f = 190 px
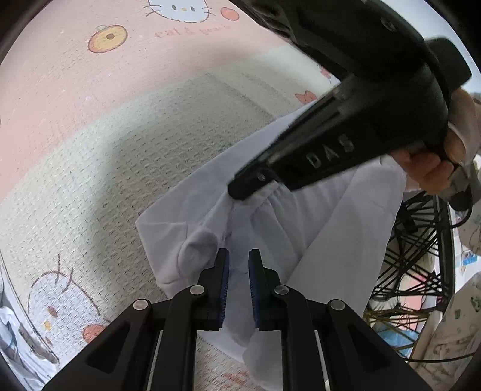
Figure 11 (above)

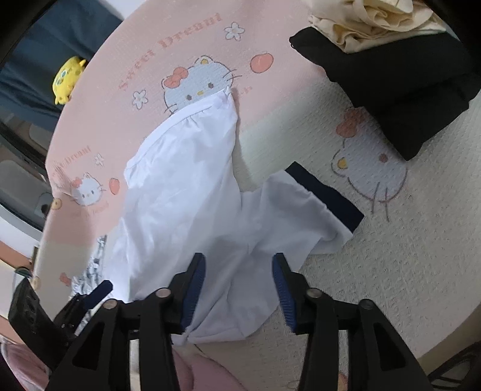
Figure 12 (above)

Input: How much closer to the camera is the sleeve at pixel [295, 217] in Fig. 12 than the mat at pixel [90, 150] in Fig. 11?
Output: 4.8 centimeters
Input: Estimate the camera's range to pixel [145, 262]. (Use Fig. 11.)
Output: 19.5 centimeters
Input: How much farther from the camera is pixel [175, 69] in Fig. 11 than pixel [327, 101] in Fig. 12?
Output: 8.7 centimeters
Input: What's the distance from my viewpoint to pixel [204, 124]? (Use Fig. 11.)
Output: 27.9 centimeters
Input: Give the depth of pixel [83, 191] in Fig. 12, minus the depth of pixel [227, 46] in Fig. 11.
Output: 18.1 centimeters
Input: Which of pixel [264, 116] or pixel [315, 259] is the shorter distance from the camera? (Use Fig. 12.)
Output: pixel [315, 259]
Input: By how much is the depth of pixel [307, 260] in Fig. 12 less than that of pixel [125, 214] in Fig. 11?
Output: 5.6 centimeters
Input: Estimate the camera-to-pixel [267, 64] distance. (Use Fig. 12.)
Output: 34.1 centimeters
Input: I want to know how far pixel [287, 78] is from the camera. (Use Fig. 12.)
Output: 29.2 centimeters
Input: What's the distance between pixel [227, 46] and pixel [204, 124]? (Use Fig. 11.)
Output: 34.3 centimeters
